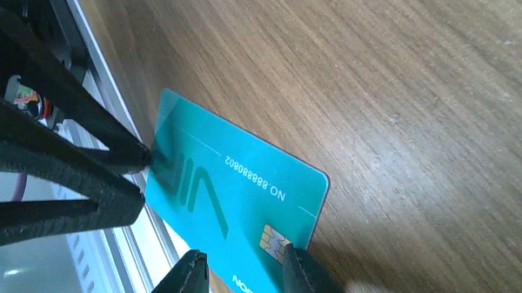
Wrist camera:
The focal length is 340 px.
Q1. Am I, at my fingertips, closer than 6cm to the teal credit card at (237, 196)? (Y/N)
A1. Y

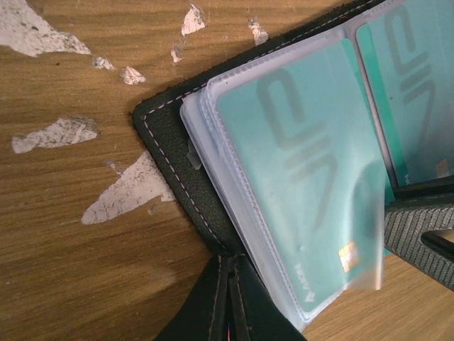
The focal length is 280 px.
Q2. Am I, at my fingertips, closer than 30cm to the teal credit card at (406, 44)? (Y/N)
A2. Y

